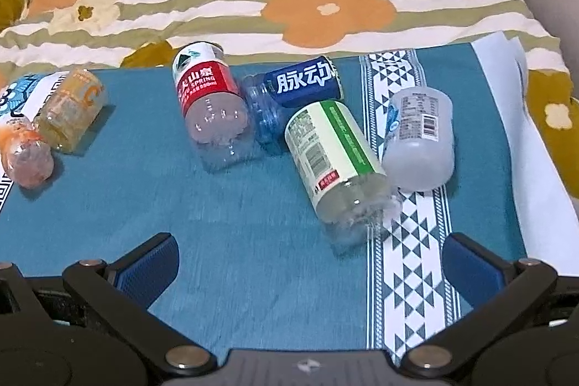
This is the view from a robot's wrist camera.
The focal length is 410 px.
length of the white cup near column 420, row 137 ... 9 centimeters
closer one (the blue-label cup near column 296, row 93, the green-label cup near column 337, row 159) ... the green-label cup
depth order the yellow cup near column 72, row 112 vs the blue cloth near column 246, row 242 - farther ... the yellow cup
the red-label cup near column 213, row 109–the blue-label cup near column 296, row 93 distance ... 7 centimeters
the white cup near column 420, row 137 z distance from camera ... 31 centimeters
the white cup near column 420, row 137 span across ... 6 centimeters
